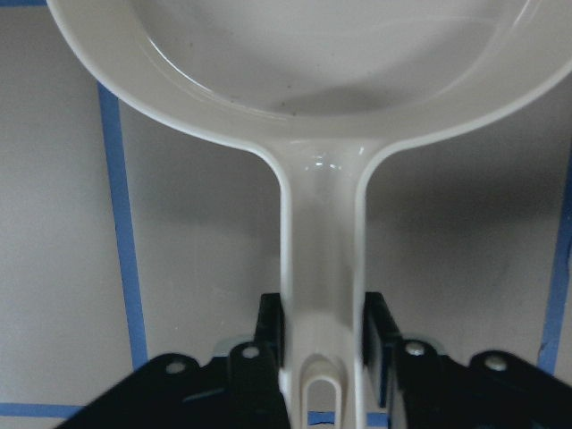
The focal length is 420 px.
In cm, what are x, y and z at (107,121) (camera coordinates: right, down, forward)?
(-9.5, -4.7, 21.4)

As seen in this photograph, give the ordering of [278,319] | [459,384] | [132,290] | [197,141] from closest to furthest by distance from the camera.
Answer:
[459,384] → [278,319] → [197,141] → [132,290]

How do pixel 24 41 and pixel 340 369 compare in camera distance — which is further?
pixel 24 41

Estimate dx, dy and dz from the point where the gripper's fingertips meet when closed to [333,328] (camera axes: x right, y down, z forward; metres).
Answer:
(0.004, 0.006, 0.003)

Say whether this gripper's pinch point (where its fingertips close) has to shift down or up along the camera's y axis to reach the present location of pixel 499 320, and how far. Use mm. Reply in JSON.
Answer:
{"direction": "down", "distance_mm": 21}

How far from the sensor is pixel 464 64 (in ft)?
0.64

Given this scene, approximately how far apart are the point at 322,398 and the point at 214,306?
7.7 centimetres

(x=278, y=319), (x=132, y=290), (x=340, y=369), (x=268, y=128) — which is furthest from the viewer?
(x=132, y=290)

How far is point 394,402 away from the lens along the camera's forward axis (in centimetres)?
10.6

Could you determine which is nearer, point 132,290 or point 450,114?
point 450,114

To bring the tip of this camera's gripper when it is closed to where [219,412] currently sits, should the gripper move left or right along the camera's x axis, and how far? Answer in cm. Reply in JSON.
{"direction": "left", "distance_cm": 3.0}

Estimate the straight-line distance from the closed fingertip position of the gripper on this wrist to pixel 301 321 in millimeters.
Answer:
9

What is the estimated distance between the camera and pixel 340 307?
161mm

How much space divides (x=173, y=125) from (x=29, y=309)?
16.8 cm

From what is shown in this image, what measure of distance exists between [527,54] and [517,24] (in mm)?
24

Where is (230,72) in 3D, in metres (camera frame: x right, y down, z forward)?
(-0.030, -0.068, 0.201)

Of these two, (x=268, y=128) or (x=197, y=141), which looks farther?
(x=197, y=141)

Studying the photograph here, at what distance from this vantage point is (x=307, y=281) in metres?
0.16

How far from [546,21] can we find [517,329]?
0.16 meters

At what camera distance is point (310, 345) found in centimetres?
16.2

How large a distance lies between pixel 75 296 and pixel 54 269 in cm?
1.9

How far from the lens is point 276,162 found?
15.4cm

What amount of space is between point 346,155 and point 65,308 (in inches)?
7.45

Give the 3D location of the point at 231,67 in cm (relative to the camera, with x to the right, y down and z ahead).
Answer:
(-3.0, -7.0, 20.1)

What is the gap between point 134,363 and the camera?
0.814 feet

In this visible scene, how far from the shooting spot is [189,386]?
10.0 centimetres

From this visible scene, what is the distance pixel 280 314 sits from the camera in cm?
14.5
